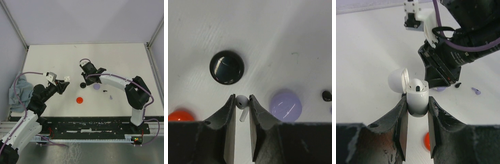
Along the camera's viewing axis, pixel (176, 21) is 0.18 metres out.
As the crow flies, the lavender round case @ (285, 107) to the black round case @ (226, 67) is 0.10 metres.
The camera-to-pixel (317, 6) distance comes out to 0.17 metres.
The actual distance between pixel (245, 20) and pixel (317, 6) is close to 0.09 metres.
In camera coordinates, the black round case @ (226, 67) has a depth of 0.18 metres.
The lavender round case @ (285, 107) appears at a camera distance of 0.20 metres.
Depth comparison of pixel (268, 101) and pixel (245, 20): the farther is pixel (268, 101).
